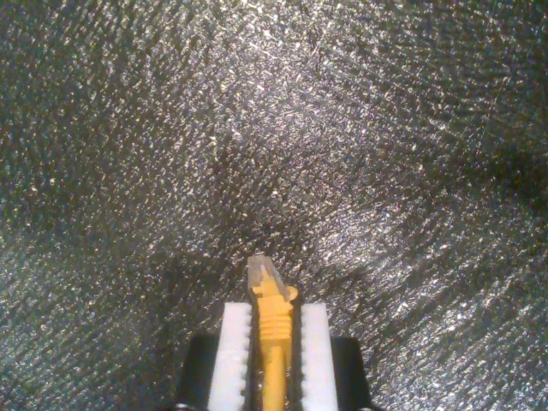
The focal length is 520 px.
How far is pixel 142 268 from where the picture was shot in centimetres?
27.9

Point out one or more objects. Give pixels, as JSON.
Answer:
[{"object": "cable", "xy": [274, 330]}, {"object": "small clear-grey plug", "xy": [258, 271]}]

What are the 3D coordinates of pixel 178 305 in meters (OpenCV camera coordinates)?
(-0.054, 0.054, 0.277)

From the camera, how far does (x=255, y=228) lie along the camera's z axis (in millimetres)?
277

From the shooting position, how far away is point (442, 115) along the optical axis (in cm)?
27.7

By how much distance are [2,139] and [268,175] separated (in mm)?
147

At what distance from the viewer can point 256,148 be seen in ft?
0.919

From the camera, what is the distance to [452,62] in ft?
0.914

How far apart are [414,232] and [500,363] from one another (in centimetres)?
7.8

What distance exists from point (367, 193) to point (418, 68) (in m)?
0.073

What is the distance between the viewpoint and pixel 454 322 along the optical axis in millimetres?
269

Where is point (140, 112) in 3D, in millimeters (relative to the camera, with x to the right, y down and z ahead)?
(-76, -49, 284)

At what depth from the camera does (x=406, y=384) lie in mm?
267

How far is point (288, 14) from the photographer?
0.930 ft

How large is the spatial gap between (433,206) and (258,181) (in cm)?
9.3
